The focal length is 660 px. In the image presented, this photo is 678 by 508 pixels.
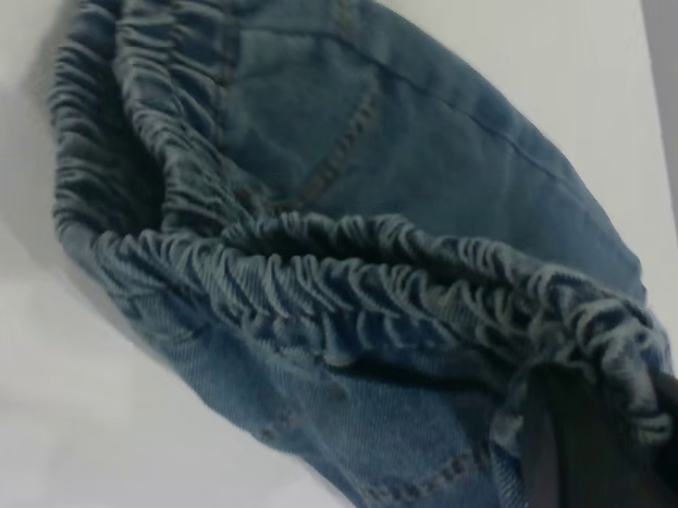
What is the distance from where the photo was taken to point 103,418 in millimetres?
283

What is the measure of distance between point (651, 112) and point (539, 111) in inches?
6.64

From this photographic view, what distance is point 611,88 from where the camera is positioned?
19.36 inches

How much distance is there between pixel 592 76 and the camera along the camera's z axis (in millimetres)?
471

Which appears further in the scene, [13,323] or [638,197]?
[638,197]

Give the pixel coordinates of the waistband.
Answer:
[353,288]

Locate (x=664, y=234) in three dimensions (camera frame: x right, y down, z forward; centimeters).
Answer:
(30.7, -1.8, 63.0)

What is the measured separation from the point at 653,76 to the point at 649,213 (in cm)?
12.1

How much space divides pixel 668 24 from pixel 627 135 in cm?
10.1

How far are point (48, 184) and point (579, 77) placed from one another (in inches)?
14.02

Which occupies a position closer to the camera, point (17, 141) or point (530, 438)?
point (530, 438)

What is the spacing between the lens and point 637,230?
0.59 metres

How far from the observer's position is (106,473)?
0.29 meters

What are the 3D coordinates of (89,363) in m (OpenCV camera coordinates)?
(-0.101, 0.045, 0.273)

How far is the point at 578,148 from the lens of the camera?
482 millimetres

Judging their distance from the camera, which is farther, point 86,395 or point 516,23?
point 516,23

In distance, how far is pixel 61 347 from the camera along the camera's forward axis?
264 millimetres

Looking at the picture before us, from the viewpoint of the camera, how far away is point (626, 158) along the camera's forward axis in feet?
1.76
